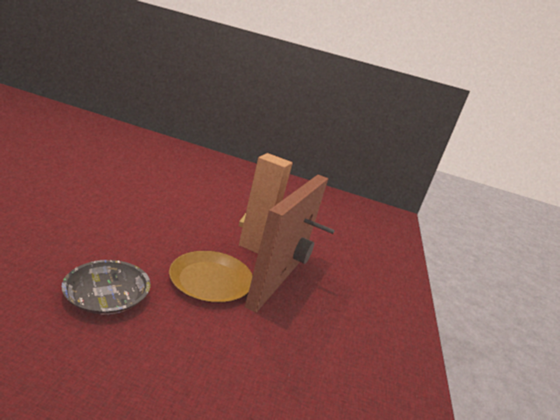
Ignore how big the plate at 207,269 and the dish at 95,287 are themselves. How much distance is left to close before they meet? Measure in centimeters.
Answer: 3.5 centimeters
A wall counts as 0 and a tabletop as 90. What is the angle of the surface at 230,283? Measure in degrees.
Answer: 90 deg
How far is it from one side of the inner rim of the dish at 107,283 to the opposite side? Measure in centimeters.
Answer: 10.4 centimeters
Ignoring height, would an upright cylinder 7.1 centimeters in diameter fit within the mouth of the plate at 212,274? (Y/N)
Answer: Y
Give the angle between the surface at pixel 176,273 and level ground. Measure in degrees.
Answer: 33 deg
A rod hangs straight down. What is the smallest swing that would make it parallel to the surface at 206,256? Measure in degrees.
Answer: 56 deg
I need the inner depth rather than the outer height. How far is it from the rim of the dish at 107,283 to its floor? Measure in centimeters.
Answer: 1.6 centimeters
